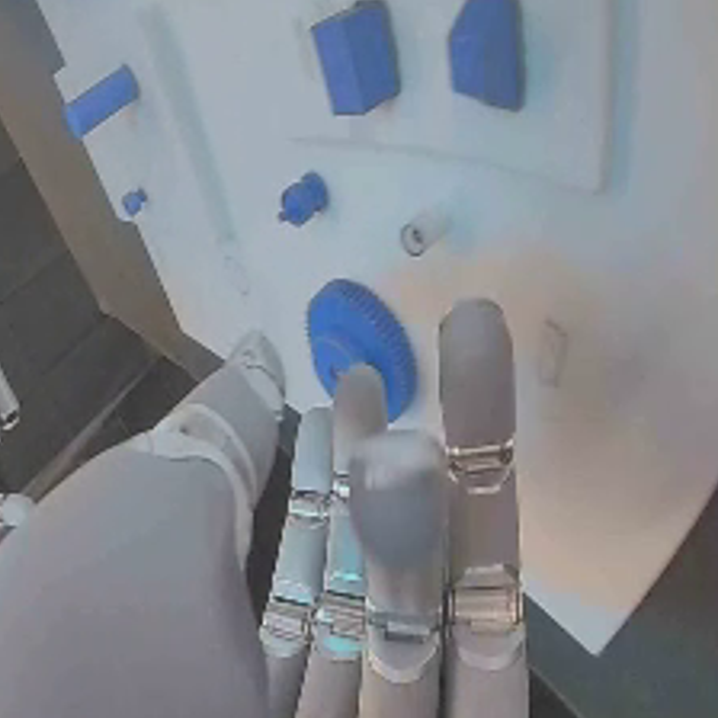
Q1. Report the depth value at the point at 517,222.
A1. ~13.2 cm.

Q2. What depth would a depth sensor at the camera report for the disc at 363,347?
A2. ~18.9 cm.

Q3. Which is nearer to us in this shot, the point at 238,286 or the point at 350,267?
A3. The point at 350,267.

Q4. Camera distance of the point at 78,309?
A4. ~107.5 cm.

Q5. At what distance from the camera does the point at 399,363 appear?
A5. ~18.6 cm.

